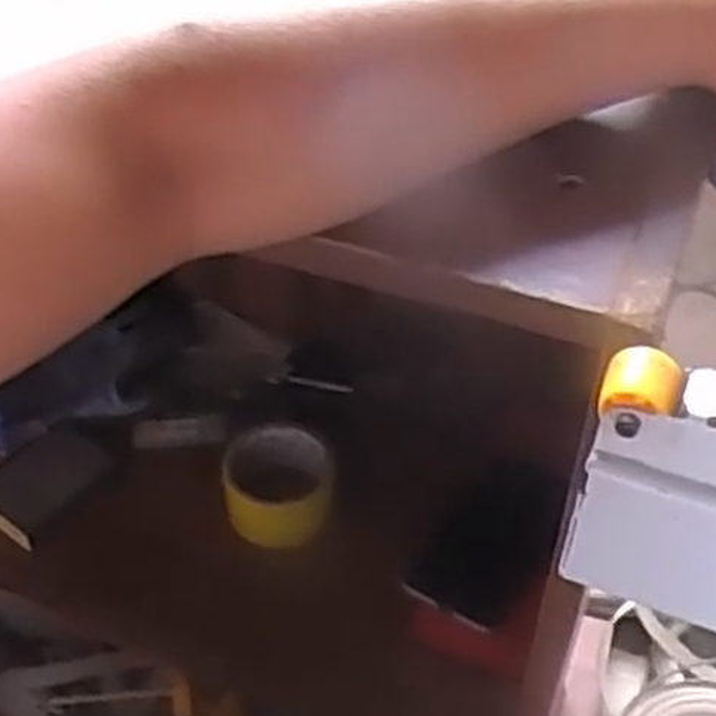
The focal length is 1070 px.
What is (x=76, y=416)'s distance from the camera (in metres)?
0.90

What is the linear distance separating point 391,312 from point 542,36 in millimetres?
480

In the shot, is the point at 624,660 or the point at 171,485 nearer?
the point at 171,485

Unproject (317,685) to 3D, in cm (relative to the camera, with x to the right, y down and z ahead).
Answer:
(-3.0, 24.2, 78.7)

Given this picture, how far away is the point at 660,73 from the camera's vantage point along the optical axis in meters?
0.49

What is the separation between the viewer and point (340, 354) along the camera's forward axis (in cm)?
95.3

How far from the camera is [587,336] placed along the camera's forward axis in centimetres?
43.2

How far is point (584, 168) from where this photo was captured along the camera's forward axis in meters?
0.49

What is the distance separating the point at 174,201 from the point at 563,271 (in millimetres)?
158

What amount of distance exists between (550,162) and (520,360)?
386 mm

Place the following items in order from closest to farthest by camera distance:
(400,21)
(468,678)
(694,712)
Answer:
(400,21)
(468,678)
(694,712)

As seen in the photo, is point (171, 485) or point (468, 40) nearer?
point (468, 40)

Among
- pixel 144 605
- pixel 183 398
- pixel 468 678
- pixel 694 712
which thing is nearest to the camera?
pixel 468 678

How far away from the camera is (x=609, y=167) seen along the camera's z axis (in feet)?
1.61

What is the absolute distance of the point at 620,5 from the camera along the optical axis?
46.6cm

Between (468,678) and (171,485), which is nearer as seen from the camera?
(468,678)

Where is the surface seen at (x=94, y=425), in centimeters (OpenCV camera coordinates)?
(-22.2, 5.7, 89.6)

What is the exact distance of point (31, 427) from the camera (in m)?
0.89

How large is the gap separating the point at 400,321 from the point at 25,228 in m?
0.59

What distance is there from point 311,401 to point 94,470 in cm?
19.6

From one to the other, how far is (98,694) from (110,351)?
1.571ft

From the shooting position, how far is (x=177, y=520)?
86.8 cm

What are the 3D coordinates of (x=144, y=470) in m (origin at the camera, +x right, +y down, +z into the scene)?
(-0.179, 0.094, 0.894)
